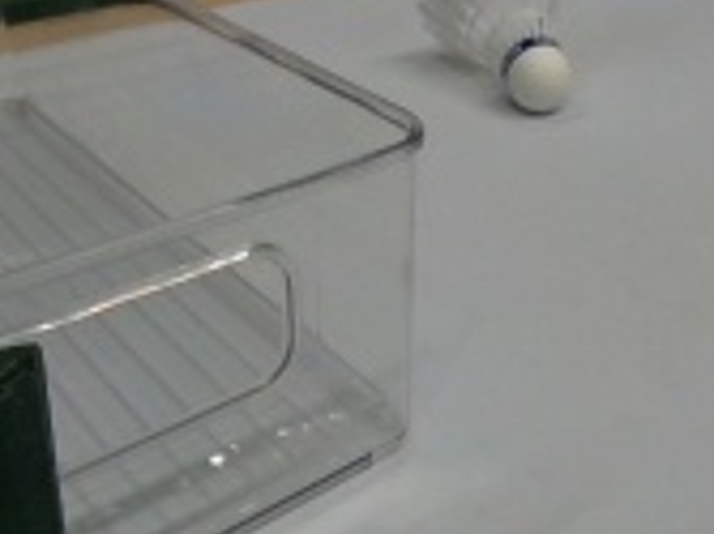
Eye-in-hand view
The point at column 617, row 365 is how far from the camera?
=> 24.1 centimetres
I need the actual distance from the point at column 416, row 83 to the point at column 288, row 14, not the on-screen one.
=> 10.2 centimetres
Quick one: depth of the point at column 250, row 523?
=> 19.8 centimetres
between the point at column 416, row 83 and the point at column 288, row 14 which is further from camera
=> The point at column 288, row 14
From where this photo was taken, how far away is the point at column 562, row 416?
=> 22.4 centimetres
